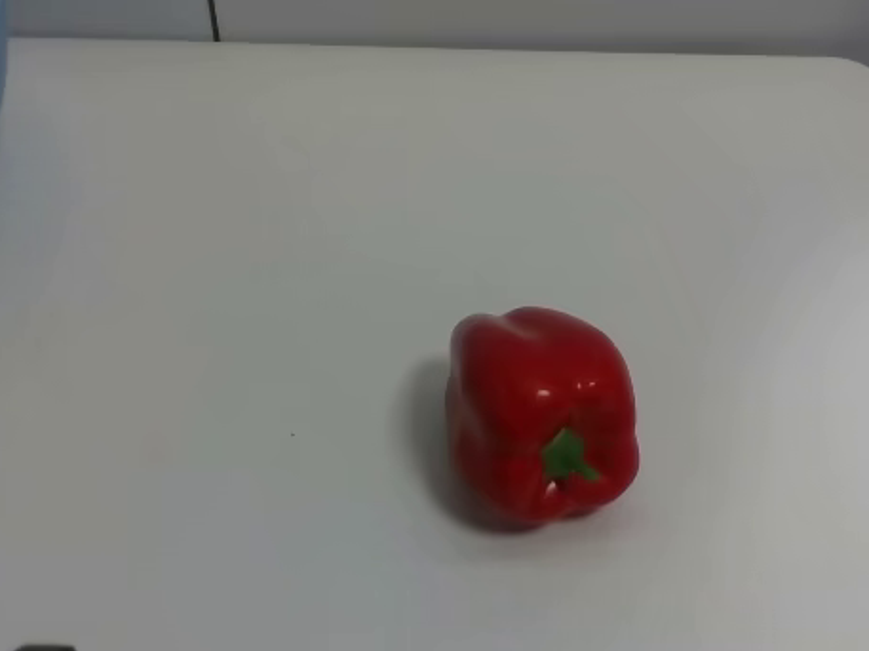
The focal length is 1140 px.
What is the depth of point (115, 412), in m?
0.470
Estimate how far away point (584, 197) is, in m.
0.578
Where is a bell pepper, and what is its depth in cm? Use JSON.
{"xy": [540, 417], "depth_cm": 41.2}
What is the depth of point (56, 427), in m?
0.463
